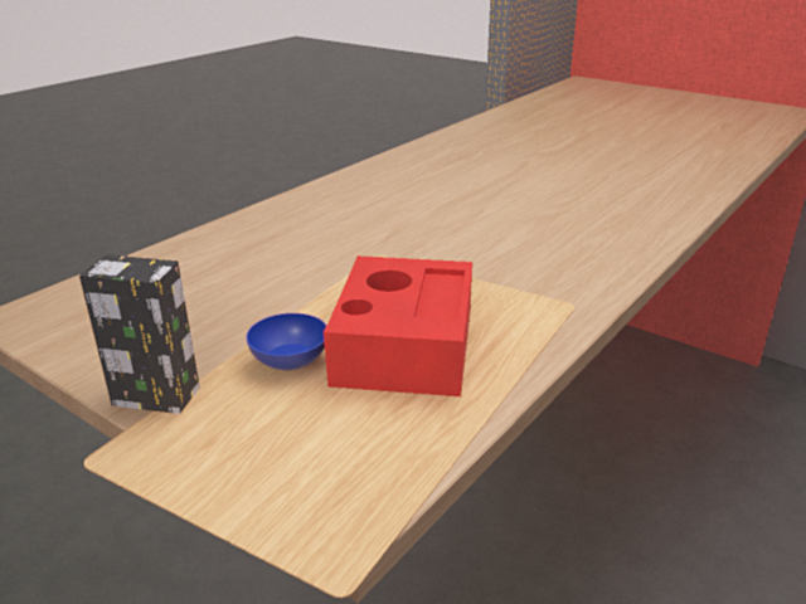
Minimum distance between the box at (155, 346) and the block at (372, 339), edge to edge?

12.9 centimetres

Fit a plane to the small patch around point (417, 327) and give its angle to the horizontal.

0 deg

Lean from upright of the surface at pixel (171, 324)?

0 deg

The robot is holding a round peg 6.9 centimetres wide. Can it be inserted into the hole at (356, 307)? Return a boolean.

False

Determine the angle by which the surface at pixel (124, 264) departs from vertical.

90 deg

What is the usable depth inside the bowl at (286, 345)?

2.9 centimetres

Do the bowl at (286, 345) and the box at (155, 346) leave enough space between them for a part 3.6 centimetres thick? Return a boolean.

True

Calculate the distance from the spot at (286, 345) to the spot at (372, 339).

13.4 centimetres

